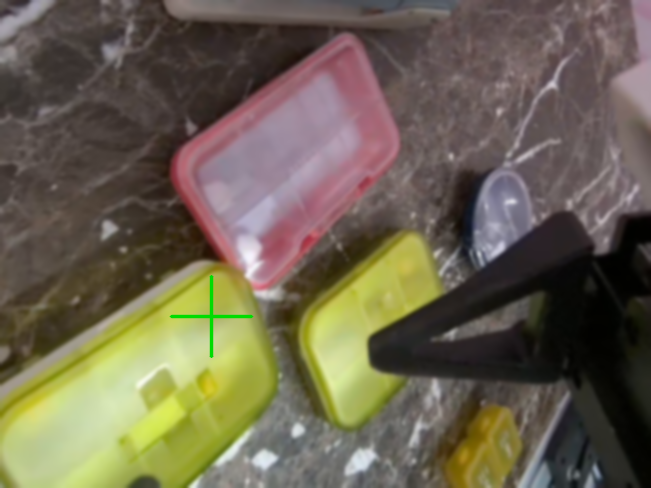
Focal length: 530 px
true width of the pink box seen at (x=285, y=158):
6.7 cm.
